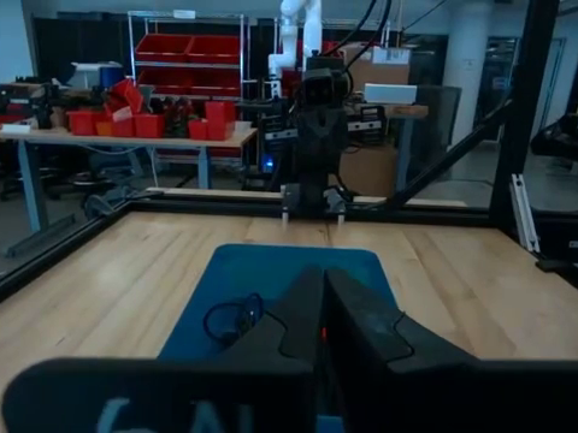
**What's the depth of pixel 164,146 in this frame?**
about 7.2 ft

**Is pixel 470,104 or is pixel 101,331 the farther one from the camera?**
pixel 470,104

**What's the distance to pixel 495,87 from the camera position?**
about 15.0 ft

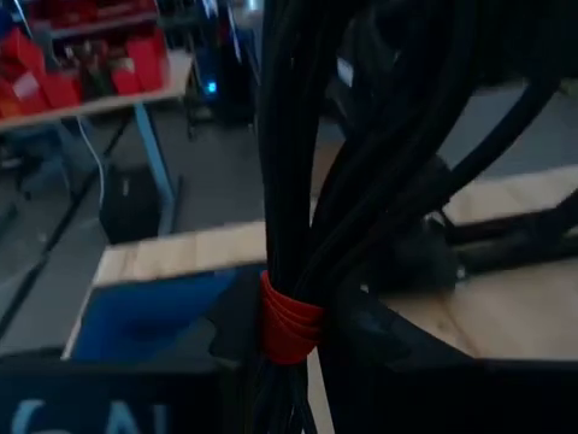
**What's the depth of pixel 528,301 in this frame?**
about 1.4 ft

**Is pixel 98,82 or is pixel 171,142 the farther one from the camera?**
pixel 171,142

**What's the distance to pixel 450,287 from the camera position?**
about 1.4 ft

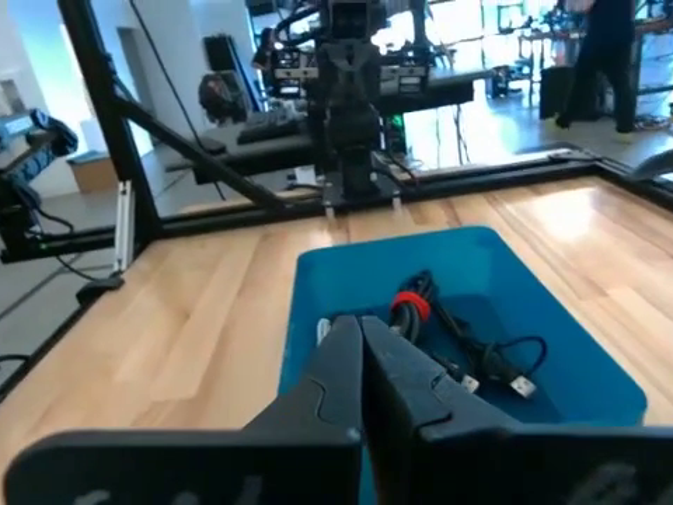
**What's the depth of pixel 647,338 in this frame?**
about 1.2 ft

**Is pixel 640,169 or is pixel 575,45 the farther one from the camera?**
pixel 575,45

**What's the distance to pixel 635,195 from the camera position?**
about 2.0 ft

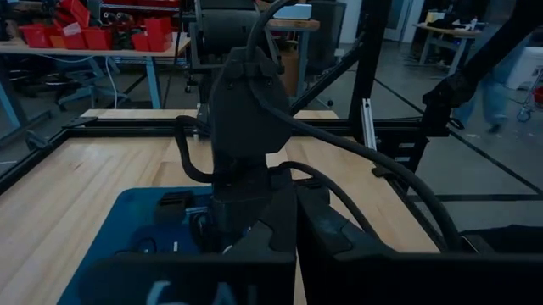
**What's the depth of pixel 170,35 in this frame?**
about 7.0 ft

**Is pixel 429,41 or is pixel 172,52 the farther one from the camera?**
pixel 429,41

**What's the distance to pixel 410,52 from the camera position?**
about 19.3 ft

